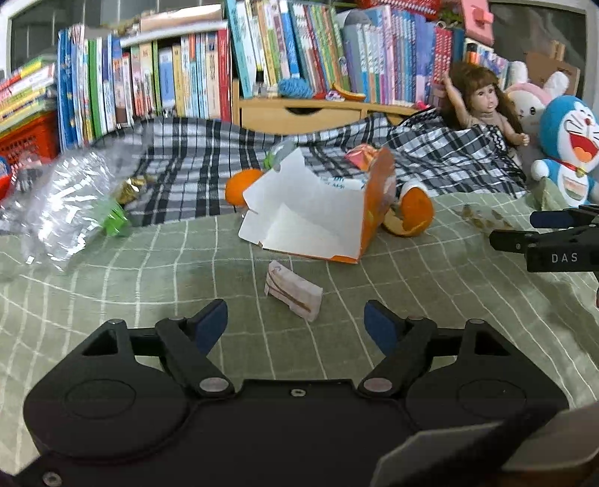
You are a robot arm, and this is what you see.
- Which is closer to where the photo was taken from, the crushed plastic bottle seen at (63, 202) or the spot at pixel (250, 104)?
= crushed plastic bottle seen at (63, 202)
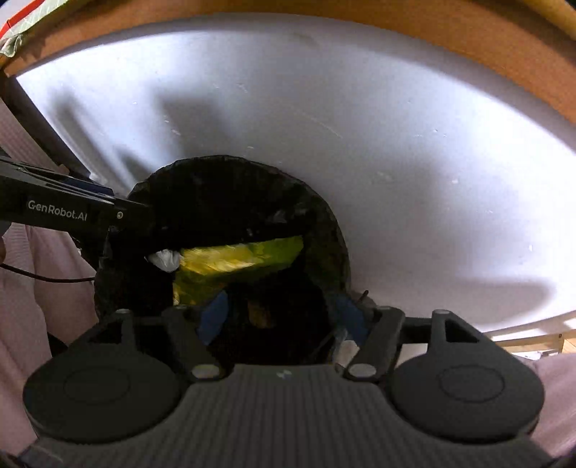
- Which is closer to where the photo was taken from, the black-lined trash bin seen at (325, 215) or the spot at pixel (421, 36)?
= spot at pixel (421, 36)
